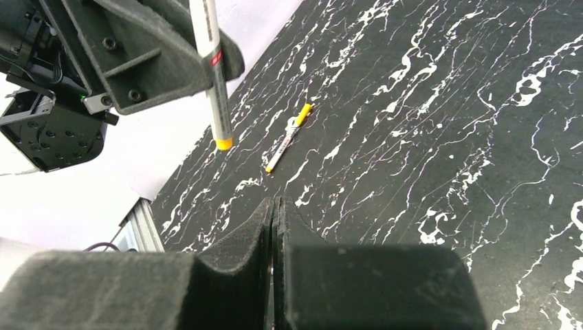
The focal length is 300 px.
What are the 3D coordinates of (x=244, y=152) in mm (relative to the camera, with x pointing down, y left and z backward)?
(-30, 95, -600)

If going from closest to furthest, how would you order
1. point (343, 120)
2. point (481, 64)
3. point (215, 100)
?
point (215, 100)
point (481, 64)
point (343, 120)

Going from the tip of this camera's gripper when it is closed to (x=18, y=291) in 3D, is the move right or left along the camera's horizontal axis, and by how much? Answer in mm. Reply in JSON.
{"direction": "left", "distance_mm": 21}

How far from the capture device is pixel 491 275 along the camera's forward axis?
0.924 ft

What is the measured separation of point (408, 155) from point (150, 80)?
0.323m

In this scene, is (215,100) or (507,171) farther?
(507,171)

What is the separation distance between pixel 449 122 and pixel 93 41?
376mm

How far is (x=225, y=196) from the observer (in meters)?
0.573

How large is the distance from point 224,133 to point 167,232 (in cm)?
55.0

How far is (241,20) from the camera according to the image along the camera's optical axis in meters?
0.711

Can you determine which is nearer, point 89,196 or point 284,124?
point 284,124

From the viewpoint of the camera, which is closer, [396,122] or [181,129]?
[396,122]

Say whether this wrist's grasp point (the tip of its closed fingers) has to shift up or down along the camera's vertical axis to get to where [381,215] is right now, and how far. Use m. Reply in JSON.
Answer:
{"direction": "down", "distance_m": 0.042}

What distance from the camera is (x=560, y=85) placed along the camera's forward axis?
32.0 cm

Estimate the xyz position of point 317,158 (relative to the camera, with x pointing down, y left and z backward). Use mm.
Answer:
(-15, -42, -479)

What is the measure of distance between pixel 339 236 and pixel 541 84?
29.2cm

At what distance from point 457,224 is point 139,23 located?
333 millimetres

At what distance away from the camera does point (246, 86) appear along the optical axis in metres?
0.716

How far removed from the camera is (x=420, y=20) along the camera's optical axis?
48.2 centimetres

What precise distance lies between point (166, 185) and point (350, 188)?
50.2 cm

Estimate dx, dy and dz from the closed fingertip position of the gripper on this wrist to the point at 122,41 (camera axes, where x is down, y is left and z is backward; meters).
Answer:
(-0.087, 0.085, -0.013)

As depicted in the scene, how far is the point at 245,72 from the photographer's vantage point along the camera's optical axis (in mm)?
749

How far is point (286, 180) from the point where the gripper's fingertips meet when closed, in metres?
0.349

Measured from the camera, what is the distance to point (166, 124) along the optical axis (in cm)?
71.5

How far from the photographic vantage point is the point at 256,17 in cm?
72.7

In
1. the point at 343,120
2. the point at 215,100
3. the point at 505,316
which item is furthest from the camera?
the point at 343,120

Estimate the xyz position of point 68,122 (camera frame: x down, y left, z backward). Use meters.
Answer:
(-0.038, 0.186, -0.246)
